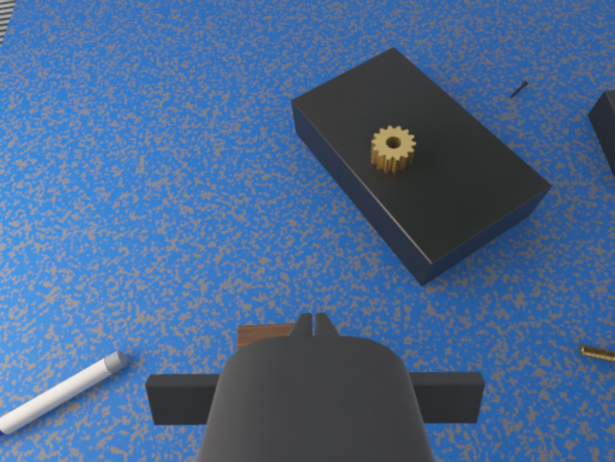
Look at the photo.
the box near (442, 175) distance from lens (mm)	339
sensor-to-marker near (61, 393) distance (mm)	317
viewer distance to point (291, 304) (mm)	349
straight-line distance point (85, 137) to the gear near (392, 156) (mm)	331
distance from camera to the bolt near (518, 89) (mm)	432
true distance the box near (442, 175) to the marker near (61, 393) (mm)	336
point (289, 221) camera distance (mm)	386
the gear near (392, 156) distance to camera (mm)	330
